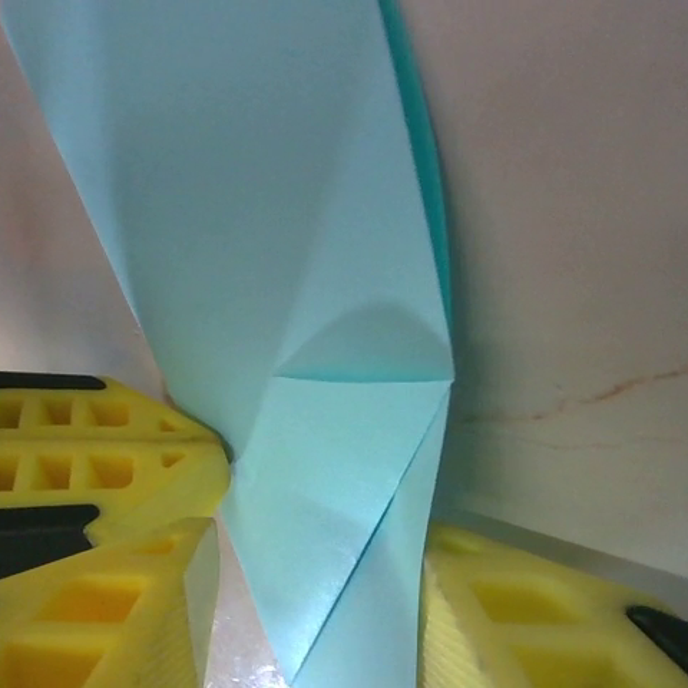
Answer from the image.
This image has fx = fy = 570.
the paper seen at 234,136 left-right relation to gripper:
left
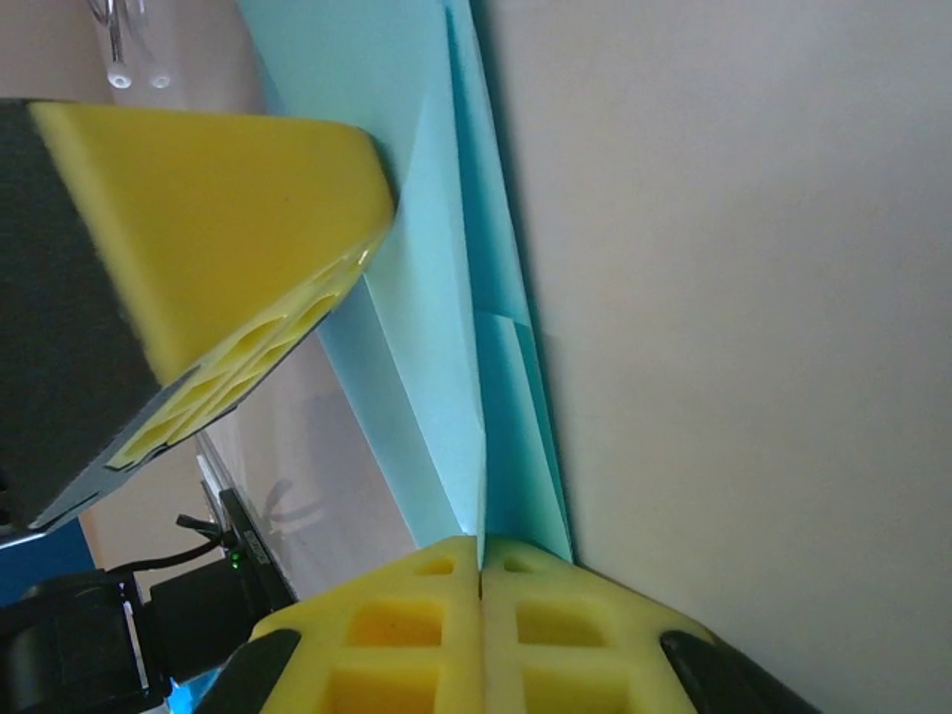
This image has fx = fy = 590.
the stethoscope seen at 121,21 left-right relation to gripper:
left
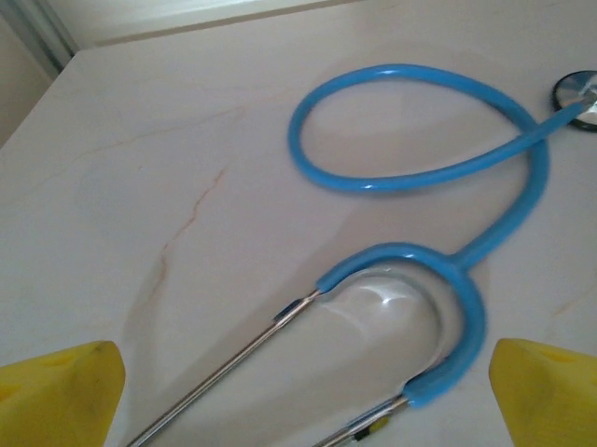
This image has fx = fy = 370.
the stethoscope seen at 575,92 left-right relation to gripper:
right
